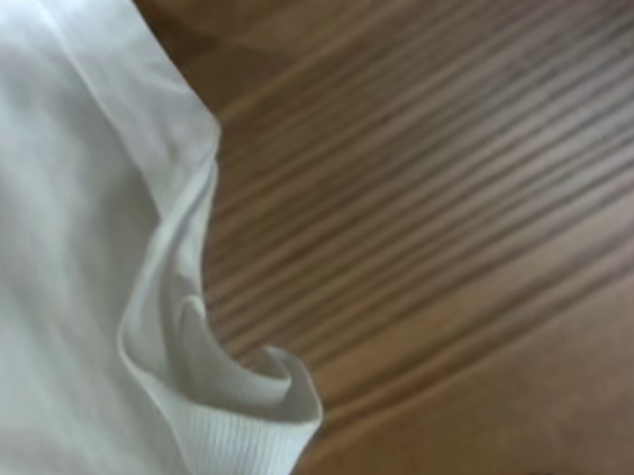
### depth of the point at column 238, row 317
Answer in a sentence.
Along the camera's viewing axis, the point at column 238, row 317 is 21.7 centimetres out.

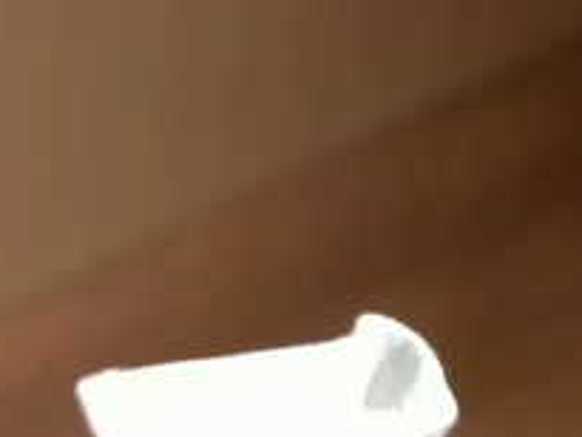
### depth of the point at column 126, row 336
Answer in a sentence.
Along the camera's viewing axis, the point at column 126, row 336 is 68.7 centimetres out.

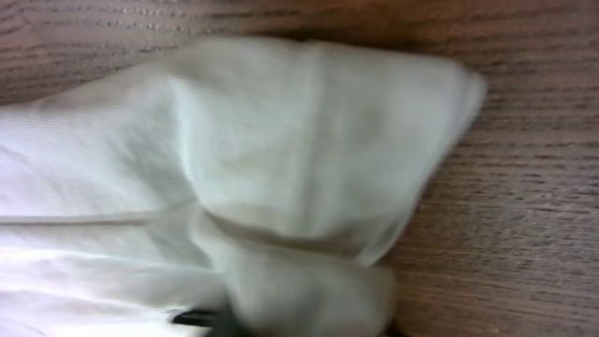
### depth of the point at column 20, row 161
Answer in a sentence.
Along the camera's viewing axis, the point at column 20, row 161 is 9.9 centimetres out.

